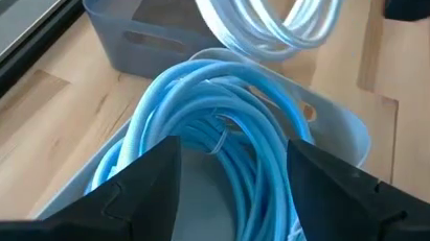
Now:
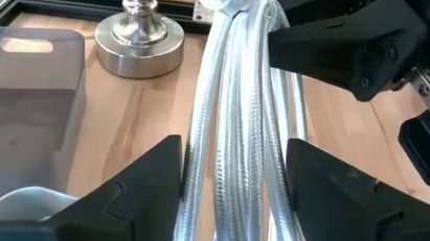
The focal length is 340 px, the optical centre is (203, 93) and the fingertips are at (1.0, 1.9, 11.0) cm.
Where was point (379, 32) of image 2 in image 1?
out of view
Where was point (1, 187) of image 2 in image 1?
[188, 43]
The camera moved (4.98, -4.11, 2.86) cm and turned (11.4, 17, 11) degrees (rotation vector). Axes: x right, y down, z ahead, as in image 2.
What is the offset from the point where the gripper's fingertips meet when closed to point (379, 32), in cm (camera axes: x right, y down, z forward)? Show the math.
Same point in image 1: out of view, so can't triangulate
Estimated depth ≈ 15.5 cm
Right of the camera = (x - centre x) · depth / focal length = (379 - 203) · 15.5 / 340 = 8.0 cm
Down from the camera = (y - centre y) · depth / focal length = (32 - 93) · 15.5 / 340 = -2.8 cm
Offset = (right, down, depth) - fingertips = (8.0, -2.8, 15.5) - (1.0, 1.9, 11.0) = (7.0, -4.7, 4.5) cm
Between the fingers? no
